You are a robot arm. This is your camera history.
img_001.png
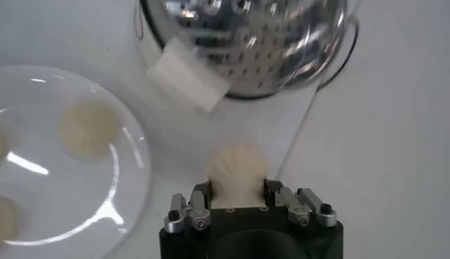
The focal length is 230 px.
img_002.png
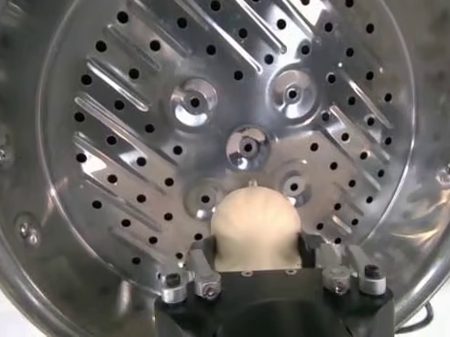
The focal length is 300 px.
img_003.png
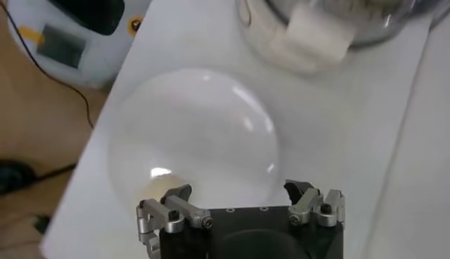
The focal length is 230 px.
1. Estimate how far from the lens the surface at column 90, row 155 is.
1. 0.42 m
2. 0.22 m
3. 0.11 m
1.
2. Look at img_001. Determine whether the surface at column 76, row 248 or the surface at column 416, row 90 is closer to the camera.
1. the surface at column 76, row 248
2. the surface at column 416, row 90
1.
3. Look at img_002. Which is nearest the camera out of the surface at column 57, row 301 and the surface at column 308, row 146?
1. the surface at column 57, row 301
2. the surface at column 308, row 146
1.
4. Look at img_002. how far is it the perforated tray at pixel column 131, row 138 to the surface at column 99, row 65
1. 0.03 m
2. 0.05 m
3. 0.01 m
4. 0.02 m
2.
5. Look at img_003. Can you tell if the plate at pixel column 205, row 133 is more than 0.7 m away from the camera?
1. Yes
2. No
2.
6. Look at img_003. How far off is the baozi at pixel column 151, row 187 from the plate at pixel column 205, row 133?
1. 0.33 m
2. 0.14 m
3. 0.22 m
2.
